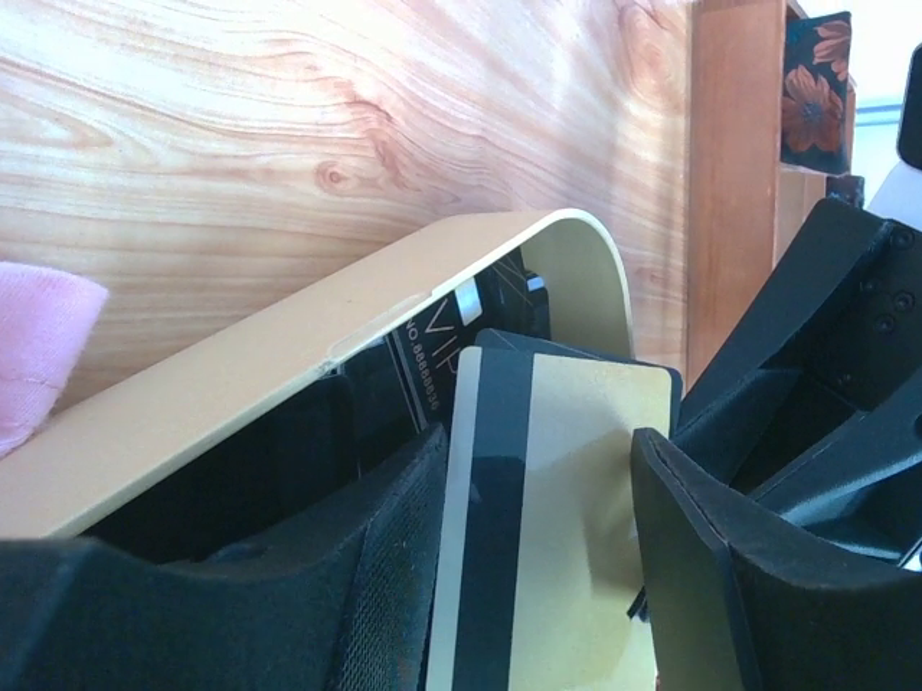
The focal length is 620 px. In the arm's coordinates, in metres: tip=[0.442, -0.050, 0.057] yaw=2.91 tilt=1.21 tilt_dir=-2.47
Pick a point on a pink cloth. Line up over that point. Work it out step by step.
Pink cloth: pixel (12, 313)
Where the gripper would land: (544, 429)
Offset right in the picture: about -0.092 m
Offset up in the picture: about 0.027 m
Picture right, in the arm's axes = (cos(yaw), sin(yaw)) = (cos(2.91), sin(2.91)) = (-0.973, 0.230)
Picture up, in the arm's axes = (-sin(yaw), cos(yaw)) = (-0.230, -0.973)
Move = offset right * picture right + offset up * picture up = -0.092 * (-0.973, 0.230) + 0.027 * (-0.230, -0.973) = (0.083, -0.047) m
Goal = tip + move = (0.442, -0.050) + (0.083, -0.047) = (0.525, -0.097) m
Distance to move = sqrt(0.083^2 + (-0.047)^2) = 0.095 m
Already lined up (within 0.02 m)? 0.095 >= 0.02, so no
